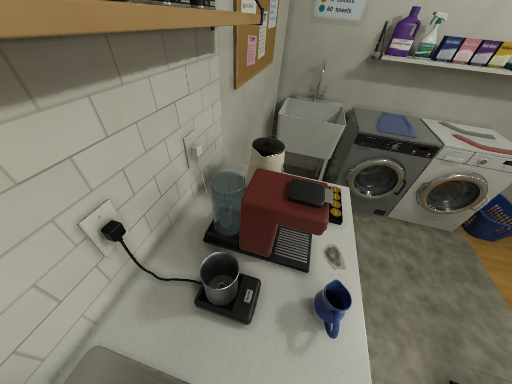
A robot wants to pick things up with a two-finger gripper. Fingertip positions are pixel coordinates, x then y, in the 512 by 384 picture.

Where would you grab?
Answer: [[318, 286], [346, 320]]

